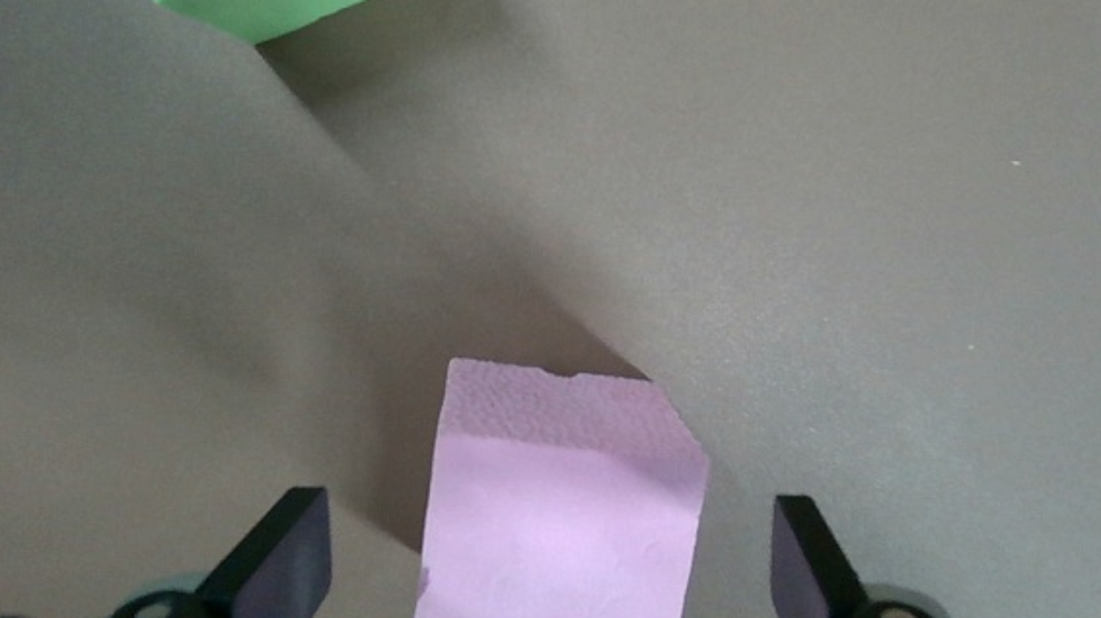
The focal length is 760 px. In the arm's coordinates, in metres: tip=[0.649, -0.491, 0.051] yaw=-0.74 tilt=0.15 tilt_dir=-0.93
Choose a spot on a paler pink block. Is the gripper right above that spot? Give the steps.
Paler pink block: at (568, 479)
Where the gripper would land: (552, 534)
Offset right in the picture ≈ 0.004 m
Offset up in the picture ≈ 0.015 m
Picture right, in the arm's axes = (cos(yaw), sin(yaw)) = (cos(-0.74), sin(-0.74)) = (0.738, -0.674)
Picture up, in the arm's axes = (-sin(yaw), cos(yaw)) = (0.674, 0.738)
Move = offset right × picture right + offset up × picture up = 0.004 × (0.738, -0.674) + 0.015 × (0.674, 0.738) = (0.013, 0.008) m
Goal = tip + move = (0.649, -0.491) + (0.013, 0.008) = (0.662, -0.483) m
Distance to move = √(0.013² + 0.008²) = 0.015 m
Lined up (within 0.02 m)? 0.015 < 0.02, so yes
